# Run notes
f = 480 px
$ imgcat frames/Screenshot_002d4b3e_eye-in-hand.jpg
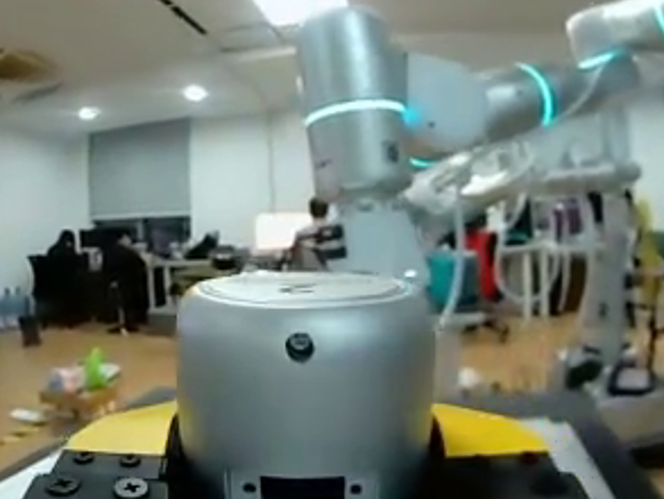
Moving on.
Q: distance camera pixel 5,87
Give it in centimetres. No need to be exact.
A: It's 375 cm away.
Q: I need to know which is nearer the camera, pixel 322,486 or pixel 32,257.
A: Looks like pixel 322,486.
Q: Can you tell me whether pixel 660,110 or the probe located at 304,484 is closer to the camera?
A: The probe located at 304,484, I think.
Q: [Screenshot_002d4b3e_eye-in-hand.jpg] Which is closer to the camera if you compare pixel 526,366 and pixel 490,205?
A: That would be pixel 490,205.
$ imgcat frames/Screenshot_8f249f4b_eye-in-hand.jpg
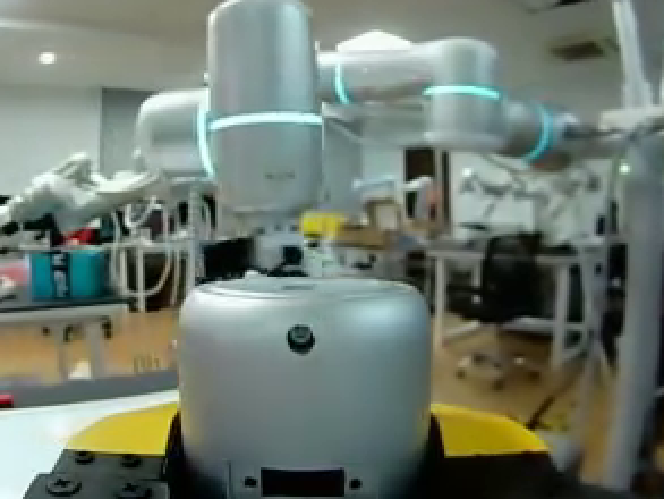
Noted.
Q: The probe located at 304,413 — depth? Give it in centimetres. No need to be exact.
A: Roughly 8 cm.
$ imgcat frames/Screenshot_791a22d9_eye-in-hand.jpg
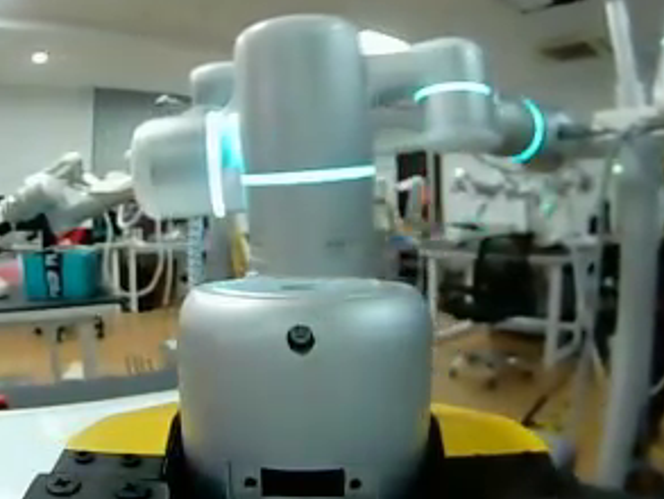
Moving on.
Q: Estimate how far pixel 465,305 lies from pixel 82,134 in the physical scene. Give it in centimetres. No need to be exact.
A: Somewhere around 411 cm.
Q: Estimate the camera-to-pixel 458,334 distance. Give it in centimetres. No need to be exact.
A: About 379 cm from the camera.
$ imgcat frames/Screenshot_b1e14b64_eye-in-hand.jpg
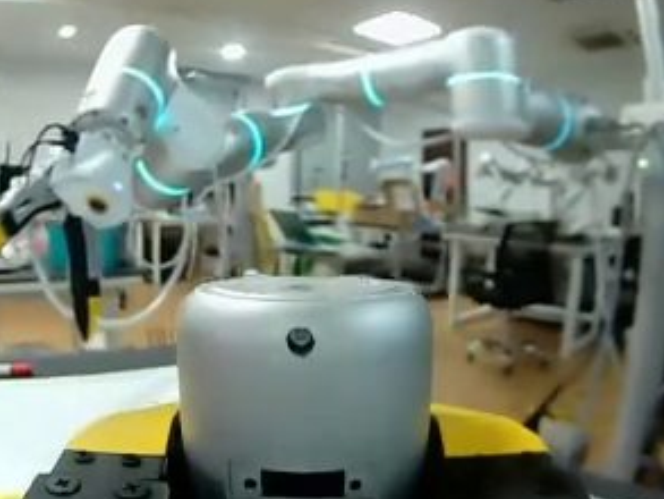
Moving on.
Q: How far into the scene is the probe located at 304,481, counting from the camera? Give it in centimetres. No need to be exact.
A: 8 cm from the camera.
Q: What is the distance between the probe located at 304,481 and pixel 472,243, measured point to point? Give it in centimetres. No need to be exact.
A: About 363 cm.
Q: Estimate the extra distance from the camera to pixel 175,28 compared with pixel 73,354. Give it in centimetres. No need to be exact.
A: I'd say 319 cm.
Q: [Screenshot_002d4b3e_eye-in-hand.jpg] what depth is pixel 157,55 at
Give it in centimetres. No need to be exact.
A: Pixel 157,55 sits about 369 cm away.
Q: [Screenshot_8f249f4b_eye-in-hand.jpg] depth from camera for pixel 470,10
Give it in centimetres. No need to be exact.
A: Close to 329 cm.
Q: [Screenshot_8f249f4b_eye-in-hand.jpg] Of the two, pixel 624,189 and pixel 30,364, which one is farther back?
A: Pixel 30,364 is the farther one.
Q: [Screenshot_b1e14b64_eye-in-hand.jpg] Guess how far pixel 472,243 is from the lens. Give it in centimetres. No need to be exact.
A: I'd say 355 cm.
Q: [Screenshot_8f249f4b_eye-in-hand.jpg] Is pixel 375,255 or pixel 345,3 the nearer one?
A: pixel 345,3
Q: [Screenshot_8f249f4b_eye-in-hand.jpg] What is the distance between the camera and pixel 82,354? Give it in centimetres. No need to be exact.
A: It's roughly 297 cm from the lens.
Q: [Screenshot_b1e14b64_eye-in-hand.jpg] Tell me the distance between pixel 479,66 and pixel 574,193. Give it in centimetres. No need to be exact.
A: It comes to 270 cm.
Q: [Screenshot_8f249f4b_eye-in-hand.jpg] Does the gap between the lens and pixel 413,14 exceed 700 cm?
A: no
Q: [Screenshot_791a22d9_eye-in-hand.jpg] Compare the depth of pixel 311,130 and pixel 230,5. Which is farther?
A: Probably pixel 230,5.
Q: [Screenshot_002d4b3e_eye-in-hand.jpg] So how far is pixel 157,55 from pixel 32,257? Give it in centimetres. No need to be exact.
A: Around 285 cm, point to point.
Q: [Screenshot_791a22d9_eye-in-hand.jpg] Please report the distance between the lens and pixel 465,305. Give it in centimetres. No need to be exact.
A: 296 cm.
